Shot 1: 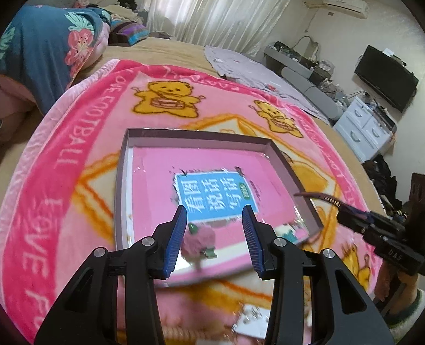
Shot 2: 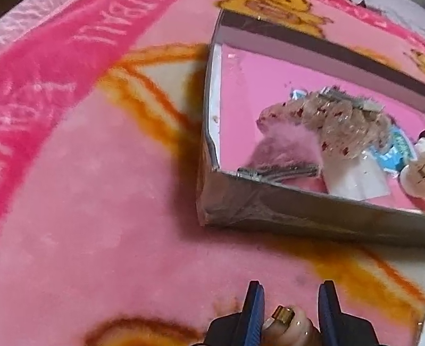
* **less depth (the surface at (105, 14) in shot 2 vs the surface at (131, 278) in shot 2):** surface at (131, 278) in shot 2
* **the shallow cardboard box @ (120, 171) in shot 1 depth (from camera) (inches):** 7.8
